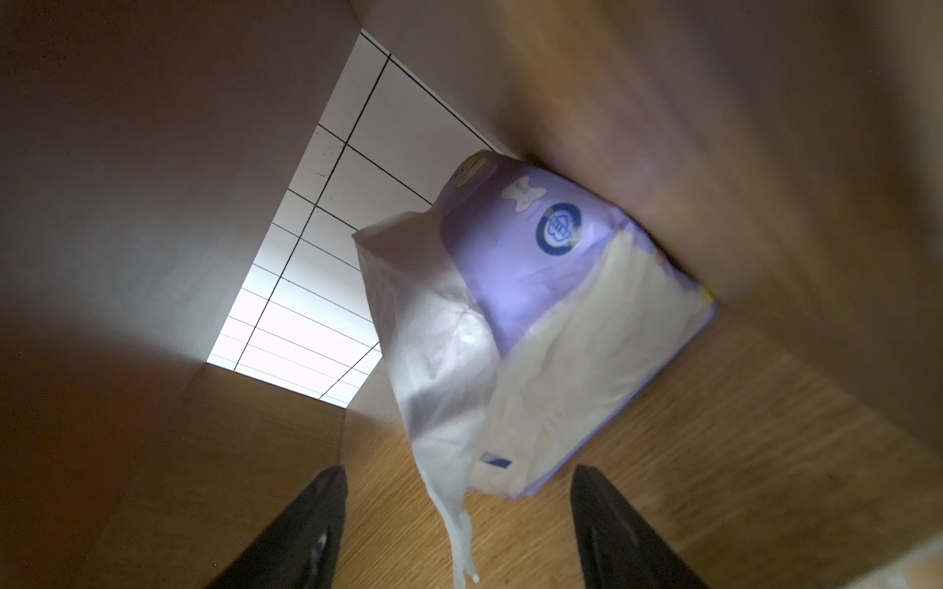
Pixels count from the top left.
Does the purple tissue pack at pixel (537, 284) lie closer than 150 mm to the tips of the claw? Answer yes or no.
yes
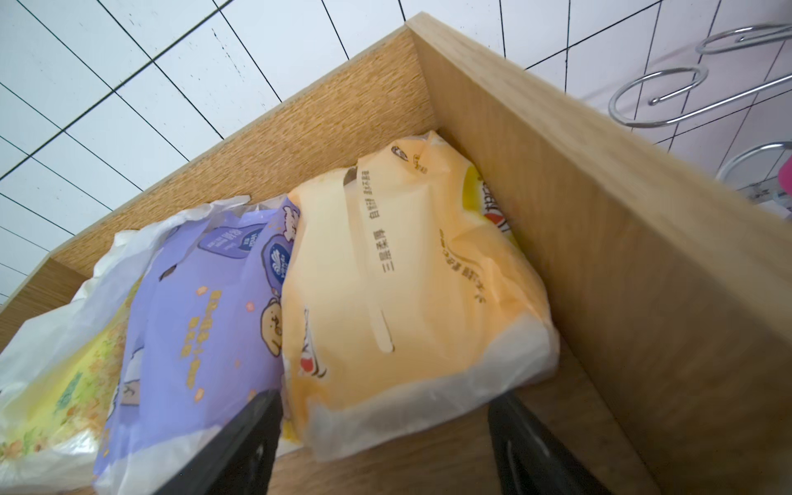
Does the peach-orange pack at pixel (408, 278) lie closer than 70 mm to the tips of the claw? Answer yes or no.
yes
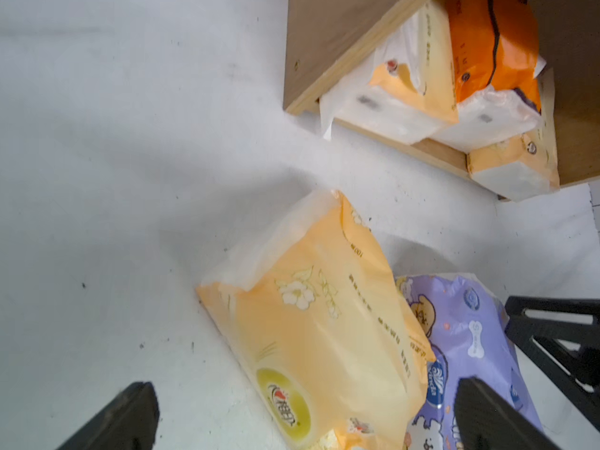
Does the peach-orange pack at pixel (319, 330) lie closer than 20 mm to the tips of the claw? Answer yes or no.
no
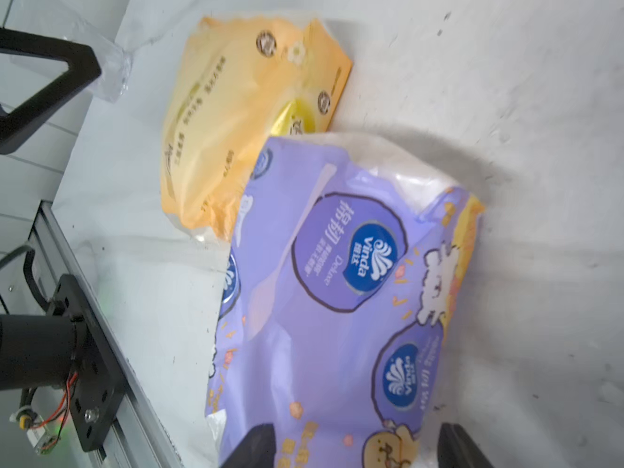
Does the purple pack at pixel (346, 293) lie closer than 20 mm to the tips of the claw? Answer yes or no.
no
